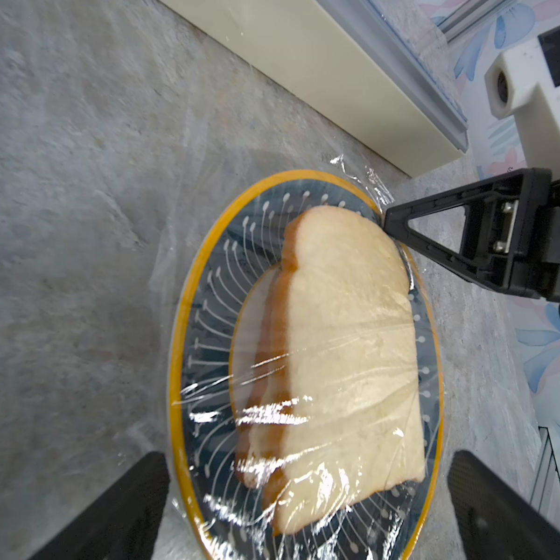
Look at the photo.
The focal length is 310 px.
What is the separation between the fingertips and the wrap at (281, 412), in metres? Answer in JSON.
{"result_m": 0.025}
